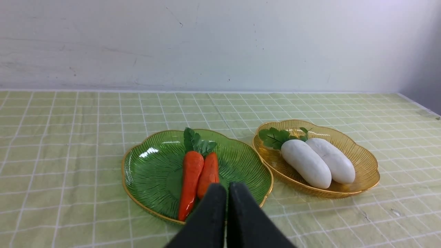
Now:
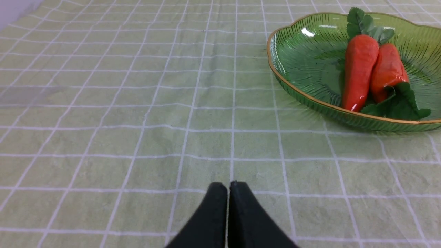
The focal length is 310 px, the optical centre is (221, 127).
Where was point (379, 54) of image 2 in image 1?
[204, 165]
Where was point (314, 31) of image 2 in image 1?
[160, 146]
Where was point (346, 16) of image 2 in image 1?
[183, 132]
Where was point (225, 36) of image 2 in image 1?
[87, 149]
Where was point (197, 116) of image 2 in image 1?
[61, 235]
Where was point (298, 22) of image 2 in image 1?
[148, 140]
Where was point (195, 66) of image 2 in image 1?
[58, 183]
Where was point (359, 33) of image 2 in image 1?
[191, 147]
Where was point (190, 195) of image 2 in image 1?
out of view
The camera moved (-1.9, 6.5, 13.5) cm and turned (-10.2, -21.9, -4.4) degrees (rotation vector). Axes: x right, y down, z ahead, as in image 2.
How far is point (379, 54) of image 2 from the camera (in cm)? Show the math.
Match in image 1: (204, 165)
Lens distortion: small
With the camera's turn undone = (204, 165) rotated by (10.2, 21.9, 4.4) degrees = (325, 113)
Parallax in y = 113 − 54 = 59 px
Pixels from centre = 113 − 127 = -14 px
Depth = (focal length × move down − pixels from centre × move ahead) / parallax = (310 × 6.5 − (-14) × 13.5) / 59 = (2015 − (-189)) / 59 = 2204 / 59 = 37.4 cm
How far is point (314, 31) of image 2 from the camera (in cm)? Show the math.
Match in image 1: (160, 146)
Lens distortion: small
With the camera's turn undone = (160, 146) rotated by (10.2, 21.9, 4.4) degrees = (281, 90)
Parallax in y = 90 − 31 = 59 px
Pixels from centre = 90 − 127 = -37 px
Depth = (focal length × move down − pixels from centre × move ahead) / parallax = (310 × 6.5 − (-37) × 13.5) / 59 = (2015 − (-499.5)) / 59 = 2514.5 / 59 = 42.6 cm
